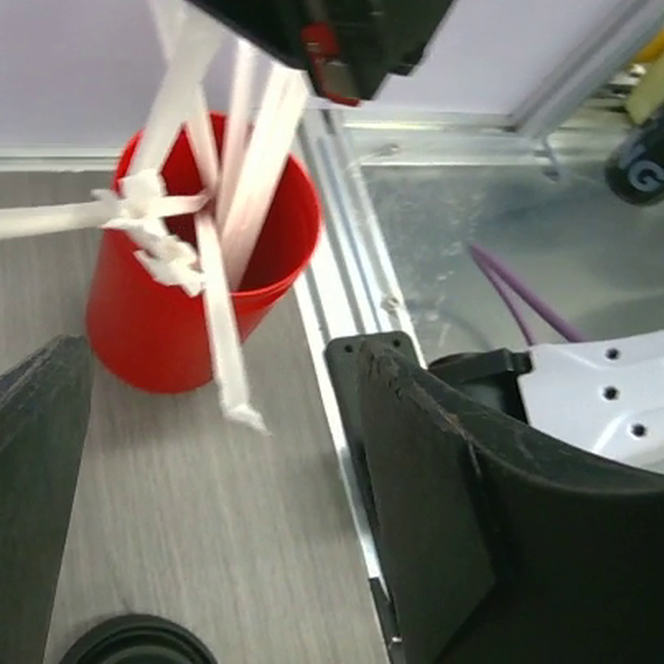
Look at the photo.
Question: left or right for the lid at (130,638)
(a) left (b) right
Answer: (a)

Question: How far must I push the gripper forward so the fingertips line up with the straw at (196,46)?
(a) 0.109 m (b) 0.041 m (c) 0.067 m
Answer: (a)

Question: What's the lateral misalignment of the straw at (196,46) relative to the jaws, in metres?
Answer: Left by 0.009 m.

